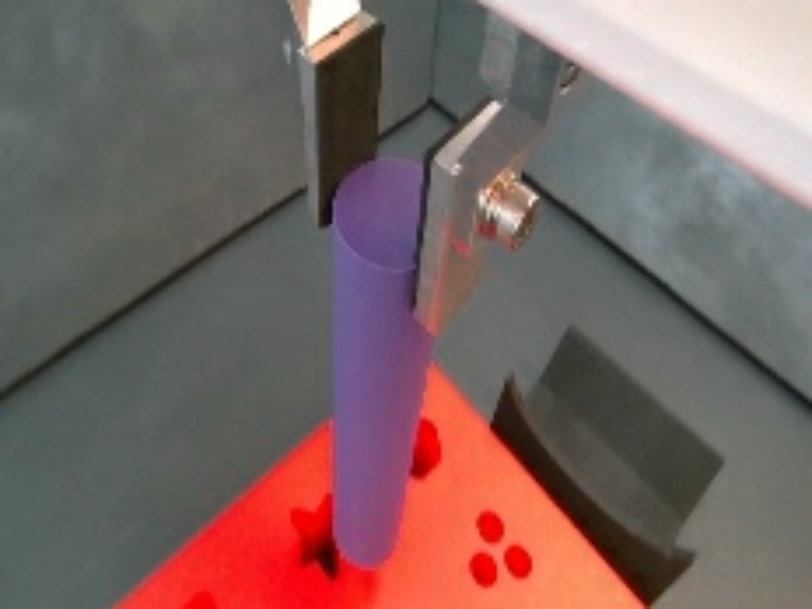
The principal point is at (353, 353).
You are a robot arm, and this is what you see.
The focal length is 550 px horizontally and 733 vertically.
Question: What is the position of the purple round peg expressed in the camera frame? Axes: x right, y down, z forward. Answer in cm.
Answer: 0.8, 0.0, 17.5

